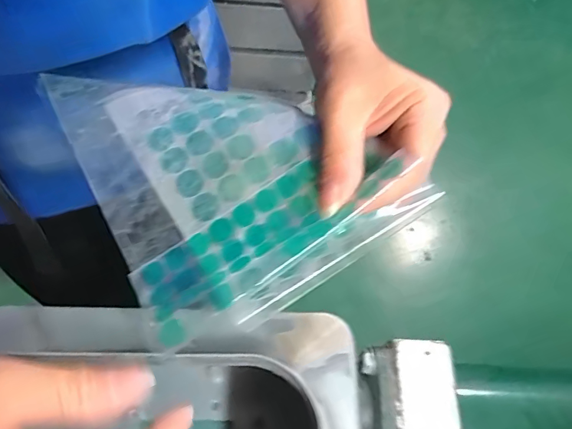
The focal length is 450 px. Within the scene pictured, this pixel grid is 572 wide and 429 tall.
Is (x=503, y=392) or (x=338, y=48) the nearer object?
(x=338, y=48)

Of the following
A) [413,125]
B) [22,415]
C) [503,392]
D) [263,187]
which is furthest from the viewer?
[503,392]

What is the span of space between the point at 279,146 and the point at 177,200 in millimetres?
59

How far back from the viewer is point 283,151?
228 millimetres

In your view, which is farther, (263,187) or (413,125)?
(263,187)

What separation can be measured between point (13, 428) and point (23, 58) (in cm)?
19.5

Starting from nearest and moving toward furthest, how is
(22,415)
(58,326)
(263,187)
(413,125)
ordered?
(22,415), (413,125), (263,187), (58,326)

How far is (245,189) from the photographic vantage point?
224mm

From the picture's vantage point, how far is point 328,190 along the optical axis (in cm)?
20.0

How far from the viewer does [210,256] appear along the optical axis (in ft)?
0.710

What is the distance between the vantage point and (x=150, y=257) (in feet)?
0.732

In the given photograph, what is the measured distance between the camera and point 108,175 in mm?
238

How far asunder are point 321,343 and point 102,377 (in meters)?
0.128

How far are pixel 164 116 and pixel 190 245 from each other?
0.076 metres

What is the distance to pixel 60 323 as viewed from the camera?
25.5 cm

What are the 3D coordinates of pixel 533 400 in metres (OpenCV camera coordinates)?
(0.196, 0.147, 0.356)

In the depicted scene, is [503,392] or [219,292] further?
[503,392]

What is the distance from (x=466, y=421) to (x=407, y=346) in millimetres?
67

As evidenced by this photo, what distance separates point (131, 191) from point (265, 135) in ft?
0.250

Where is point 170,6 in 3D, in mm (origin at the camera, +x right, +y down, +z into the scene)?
(-79, -142, 307)

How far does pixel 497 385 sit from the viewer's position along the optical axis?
1.191 feet

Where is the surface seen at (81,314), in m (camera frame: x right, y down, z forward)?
(-0.118, 0.058, 0.259)

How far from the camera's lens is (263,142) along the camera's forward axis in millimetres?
231
